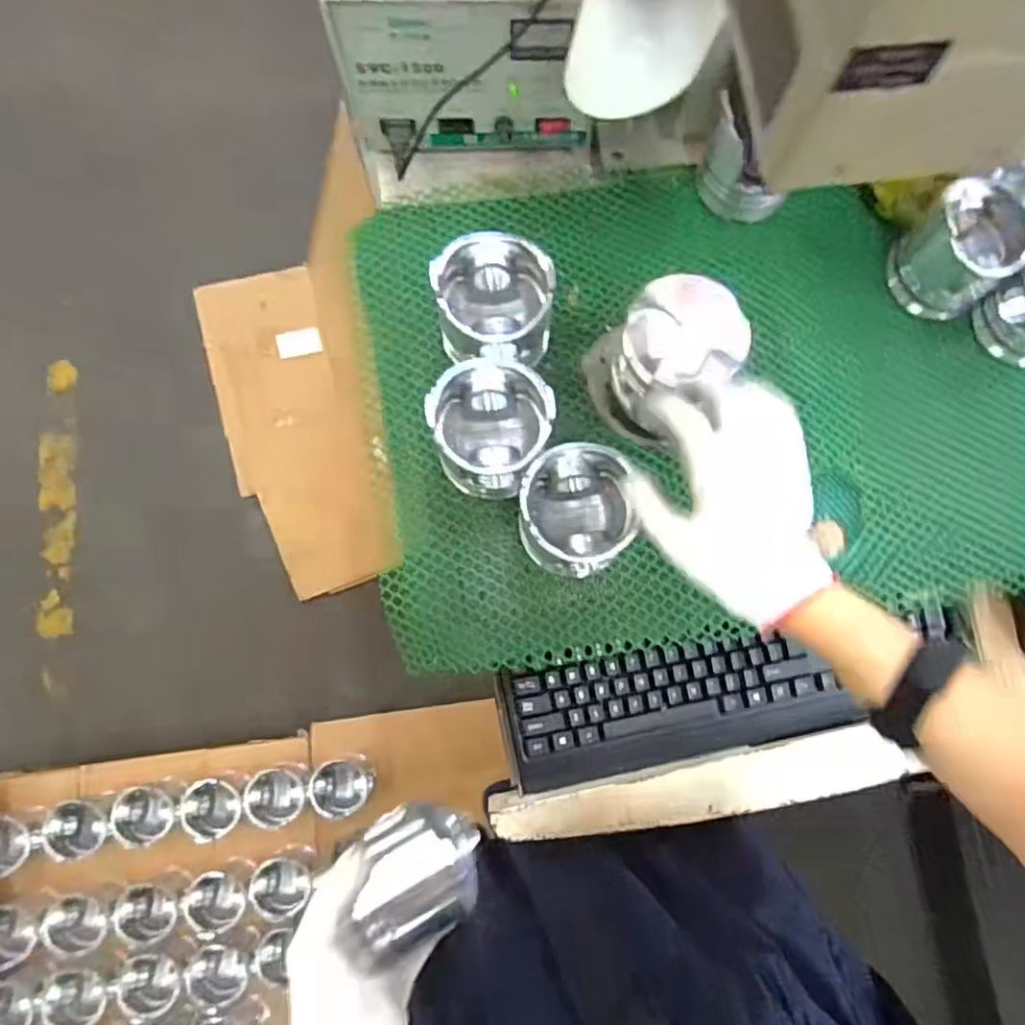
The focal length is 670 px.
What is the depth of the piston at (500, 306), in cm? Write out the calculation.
Opposite edges: (492, 231), (492, 358)
True size ~ 10.4 cm
Size in the image = 358 - 231 = 127 px
Distance from the camera = focal length * true size / size in the image = 670 * 10.4 / 127 = 54.9 cm
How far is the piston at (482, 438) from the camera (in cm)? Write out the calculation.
Opposite edges: (490, 359), (490, 500)
True size ~ 11.1 cm
Size in the image = 500 - 359 = 141 px
Distance from the camera = focal length * true size / size in the image = 670 * 11.1 / 141 = 52.7 cm
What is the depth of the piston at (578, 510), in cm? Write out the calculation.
Opposite edges: (578, 442), (578, 579)
True size ~ 10.7 cm
Size in the image = 579 - 442 = 137 px
Distance from the camera = focal length * true size / size in the image = 670 * 10.7 / 137 = 52.3 cm
